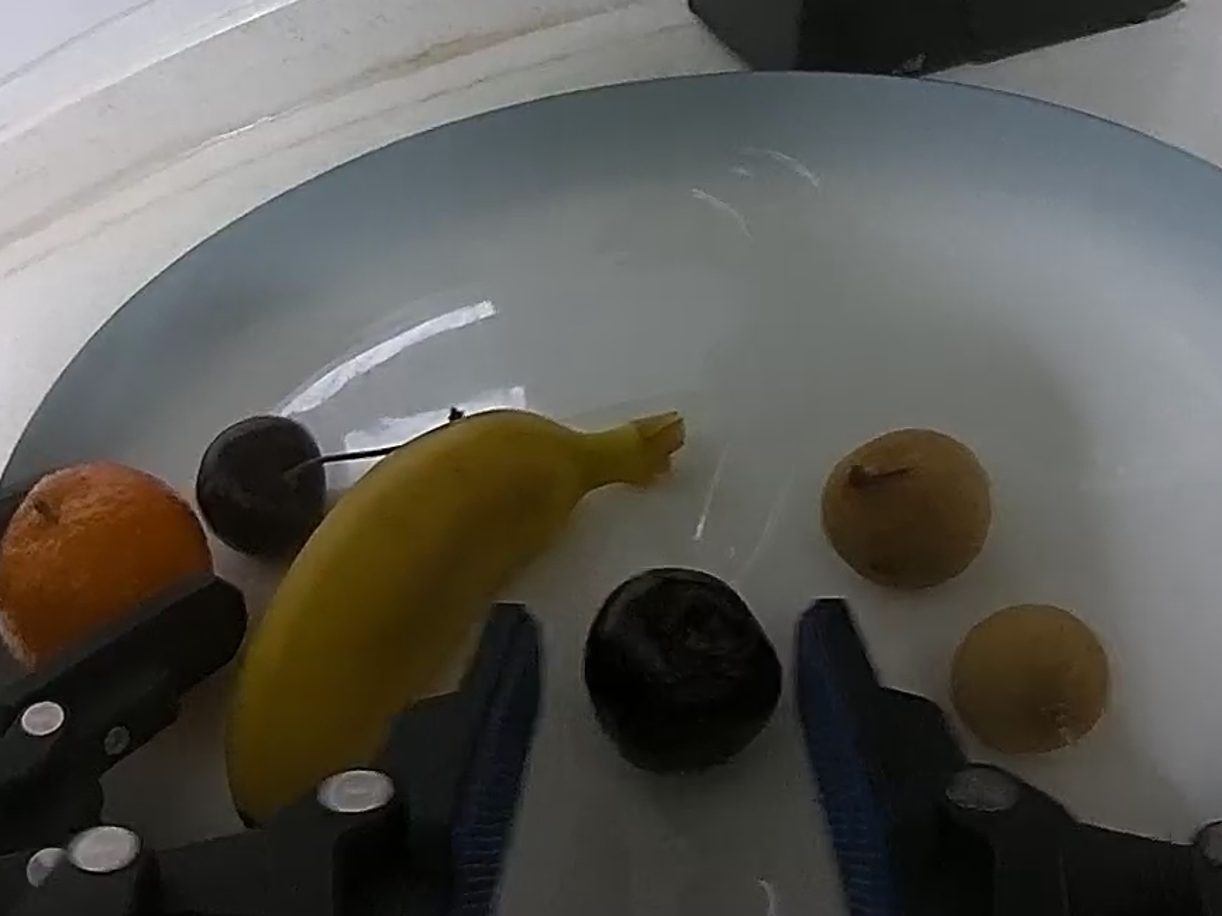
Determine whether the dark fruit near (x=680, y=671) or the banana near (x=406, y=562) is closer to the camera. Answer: The dark fruit sits closer.
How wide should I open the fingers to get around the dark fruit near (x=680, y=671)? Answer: About 2.5 centimeters.
